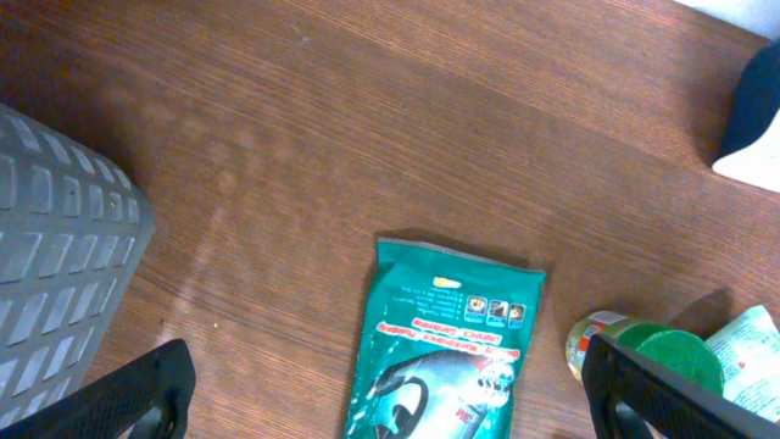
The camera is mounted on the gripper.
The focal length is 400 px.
Which direction word would guide someone correctly about where the green packet located at (x=453, y=300) is relative to the green-lidded jar, left or right? Answer: left
Counting items across the picture from one side, which side, left or right, should you count from for the white packet located at (x=746, y=343) to be counted after the green packet located at (x=453, y=300)? Answer: left
Measuring sideways from the white packet located at (x=746, y=343), which edge of the frame, right or left, could a ruler reach only in the longest distance? Answer: left
